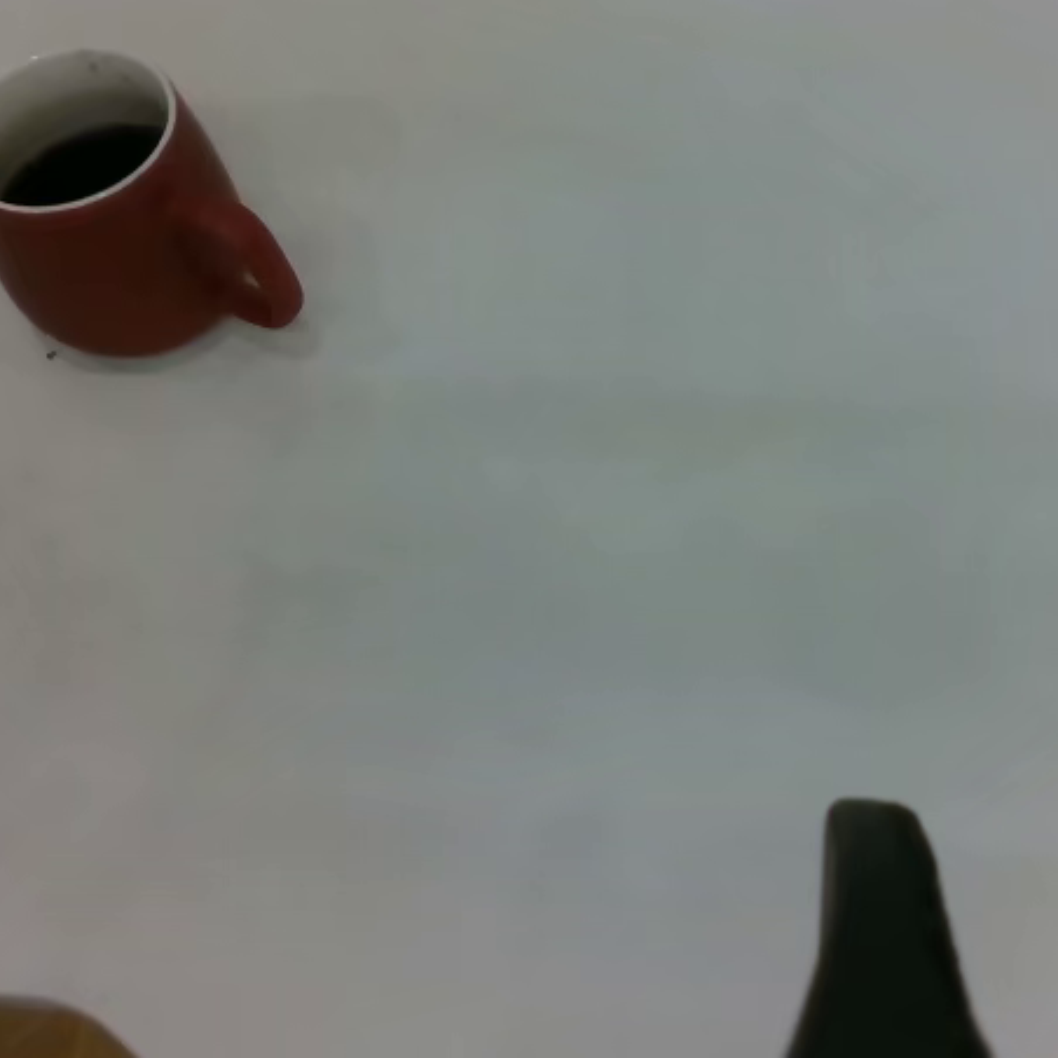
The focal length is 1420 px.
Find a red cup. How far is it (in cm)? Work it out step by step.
Position in the image: (97, 263)
Edges: (5, 290), (217, 153)
Span in pixels = sqrt((217 - 5)^2 + (290 - 153)^2) = 252 px
Physical span ≈ 9.7 cm
Depth = focal length * physical span / span in pixels = 1420 * 9.7 / 252 = 54.7 cm
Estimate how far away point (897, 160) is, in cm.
62.6
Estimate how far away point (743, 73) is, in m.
0.652
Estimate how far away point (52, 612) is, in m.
0.523
